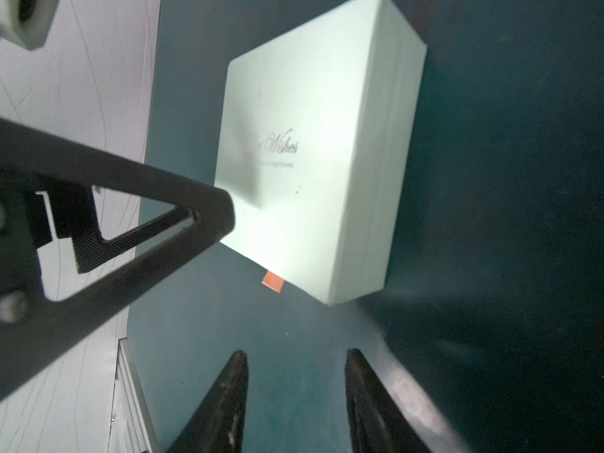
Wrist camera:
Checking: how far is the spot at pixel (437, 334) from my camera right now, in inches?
~3.9 inches.
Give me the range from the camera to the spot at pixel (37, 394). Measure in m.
~0.414 metres.
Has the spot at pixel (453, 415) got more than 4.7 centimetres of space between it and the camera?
Yes.
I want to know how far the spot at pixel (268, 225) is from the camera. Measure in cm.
~10.7 centimetres.
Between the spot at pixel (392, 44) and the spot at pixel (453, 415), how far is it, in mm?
~121 millimetres.
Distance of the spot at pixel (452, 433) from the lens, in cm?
~9.4 centimetres.
